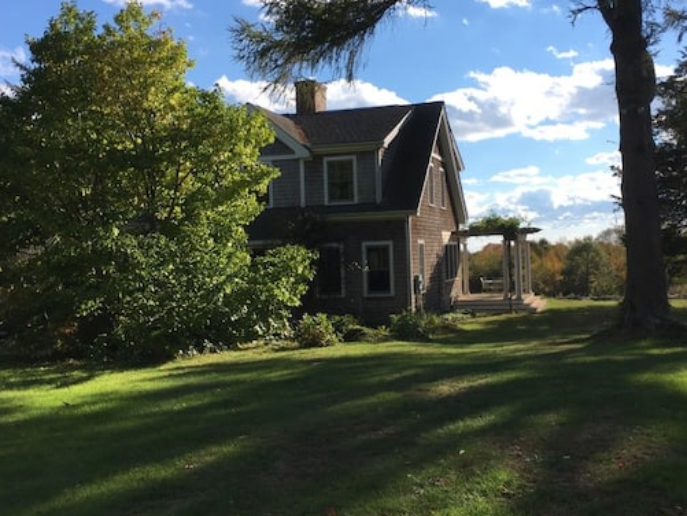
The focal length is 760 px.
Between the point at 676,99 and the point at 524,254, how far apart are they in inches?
308

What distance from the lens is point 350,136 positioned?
2361 centimetres

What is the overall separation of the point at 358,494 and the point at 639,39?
983 cm

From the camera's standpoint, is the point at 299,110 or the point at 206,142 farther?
the point at 299,110

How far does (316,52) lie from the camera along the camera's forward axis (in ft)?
36.8

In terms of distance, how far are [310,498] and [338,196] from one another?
62.1 ft

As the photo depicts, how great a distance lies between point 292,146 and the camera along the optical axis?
2329 centimetres

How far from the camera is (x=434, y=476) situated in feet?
16.6

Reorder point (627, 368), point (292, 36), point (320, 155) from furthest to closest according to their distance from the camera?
point (320, 155) > point (292, 36) > point (627, 368)

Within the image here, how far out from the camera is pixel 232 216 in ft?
50.4

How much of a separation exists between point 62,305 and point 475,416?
8.93 m

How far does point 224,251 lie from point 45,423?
7.24m

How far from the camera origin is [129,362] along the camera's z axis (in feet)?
42.3

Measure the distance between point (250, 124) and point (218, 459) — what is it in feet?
33.6

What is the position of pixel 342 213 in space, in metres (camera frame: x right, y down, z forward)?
(-0.04, -1.33, 22.63)

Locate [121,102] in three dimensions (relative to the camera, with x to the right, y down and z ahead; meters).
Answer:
(-4.20, -2.95, 14.46)

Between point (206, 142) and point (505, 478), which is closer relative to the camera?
point (505, 478)

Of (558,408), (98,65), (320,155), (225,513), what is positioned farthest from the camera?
(320,155)

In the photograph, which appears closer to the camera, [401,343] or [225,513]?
[225,513]

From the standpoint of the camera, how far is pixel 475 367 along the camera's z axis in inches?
373

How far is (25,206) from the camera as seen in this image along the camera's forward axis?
13.9 metres

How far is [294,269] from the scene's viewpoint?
15.5m

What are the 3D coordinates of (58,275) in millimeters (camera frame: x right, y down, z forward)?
(-4914, 292, 13276)
